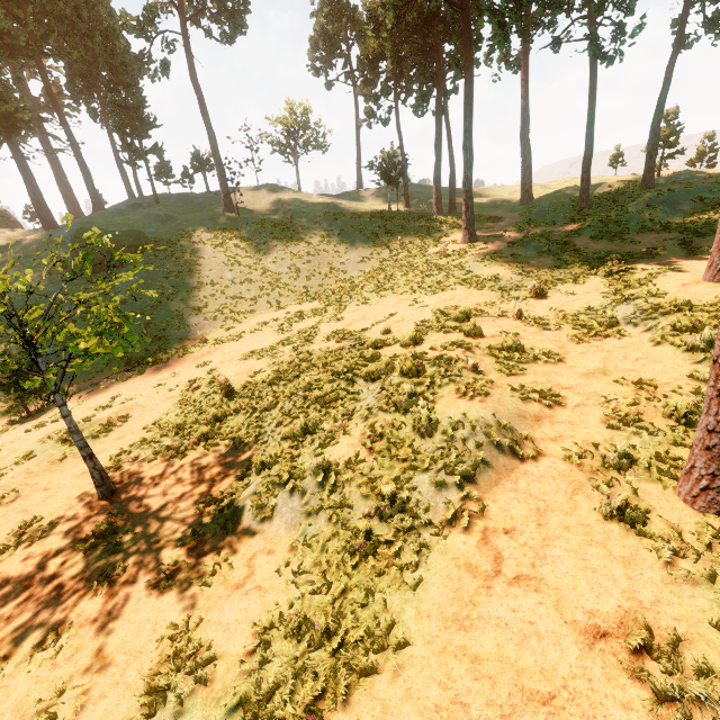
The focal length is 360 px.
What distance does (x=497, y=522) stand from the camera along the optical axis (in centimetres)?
588

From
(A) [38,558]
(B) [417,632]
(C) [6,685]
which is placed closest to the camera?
(B) [417,632]

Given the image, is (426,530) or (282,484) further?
(282,484)

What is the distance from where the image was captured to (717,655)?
3.88 meters

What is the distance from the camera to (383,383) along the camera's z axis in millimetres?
10234

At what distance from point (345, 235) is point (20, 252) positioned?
99.8ft

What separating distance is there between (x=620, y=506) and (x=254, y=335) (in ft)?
60.9

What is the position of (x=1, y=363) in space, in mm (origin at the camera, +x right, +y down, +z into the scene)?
(-7924, 87, 7961)

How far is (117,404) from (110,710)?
43.8ft

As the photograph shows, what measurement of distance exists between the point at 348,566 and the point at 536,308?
1220 cm

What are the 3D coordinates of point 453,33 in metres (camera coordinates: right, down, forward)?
(7.80, -27.14, 29.89)

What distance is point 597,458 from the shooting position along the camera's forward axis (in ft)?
22.1

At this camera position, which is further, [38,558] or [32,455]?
[32,455]

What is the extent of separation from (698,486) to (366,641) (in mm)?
5327

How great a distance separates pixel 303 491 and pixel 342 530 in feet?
4.63

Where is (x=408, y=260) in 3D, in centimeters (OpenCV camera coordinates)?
(335, -682, 2466)

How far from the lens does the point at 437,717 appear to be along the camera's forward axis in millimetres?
3881

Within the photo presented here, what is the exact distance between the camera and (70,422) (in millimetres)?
9188

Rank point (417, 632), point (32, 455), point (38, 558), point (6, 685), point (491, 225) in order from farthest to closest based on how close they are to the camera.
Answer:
point (491, 225)
point (32, 455)
point (38, 558)
point (6, 685)
point (417, 632)

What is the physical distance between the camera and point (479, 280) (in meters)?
17.7

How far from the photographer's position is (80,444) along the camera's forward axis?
938cm

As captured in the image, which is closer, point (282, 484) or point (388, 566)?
point (388, 566)

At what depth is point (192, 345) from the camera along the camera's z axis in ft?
68.7
